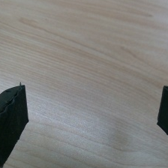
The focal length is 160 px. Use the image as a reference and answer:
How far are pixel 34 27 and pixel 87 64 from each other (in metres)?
0.074

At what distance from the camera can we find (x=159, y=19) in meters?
0.194

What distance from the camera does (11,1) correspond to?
190mm

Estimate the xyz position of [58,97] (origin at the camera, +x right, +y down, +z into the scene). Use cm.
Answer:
(-2.3, 1.3, 14.7)

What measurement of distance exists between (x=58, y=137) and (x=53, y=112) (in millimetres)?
22

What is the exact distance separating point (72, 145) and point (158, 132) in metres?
0.074

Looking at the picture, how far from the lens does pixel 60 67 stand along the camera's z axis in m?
0.159

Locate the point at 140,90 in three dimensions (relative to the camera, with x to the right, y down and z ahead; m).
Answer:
(0.053, 0.006, 0.156)

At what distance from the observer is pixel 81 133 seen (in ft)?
0.447

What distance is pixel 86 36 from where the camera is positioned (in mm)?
176

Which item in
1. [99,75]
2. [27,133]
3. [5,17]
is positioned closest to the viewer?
[27,133]

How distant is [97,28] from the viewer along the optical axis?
0.599 ft

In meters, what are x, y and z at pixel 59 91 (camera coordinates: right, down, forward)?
(-0.022, 0.007, 0.149)

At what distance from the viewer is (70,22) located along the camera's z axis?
0.183 metres

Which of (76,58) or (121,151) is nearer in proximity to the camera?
(121,151)

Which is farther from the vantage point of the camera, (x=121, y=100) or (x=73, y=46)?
(x=73, y=46)

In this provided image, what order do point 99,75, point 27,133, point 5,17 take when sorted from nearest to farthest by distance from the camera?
point 27,133 → point 99,75 → point 5,17

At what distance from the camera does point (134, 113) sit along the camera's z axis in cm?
14.7

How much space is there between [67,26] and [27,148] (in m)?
0.130

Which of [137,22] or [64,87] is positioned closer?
[64,87]

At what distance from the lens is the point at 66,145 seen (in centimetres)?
13.2

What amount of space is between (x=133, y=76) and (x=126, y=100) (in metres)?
0.027
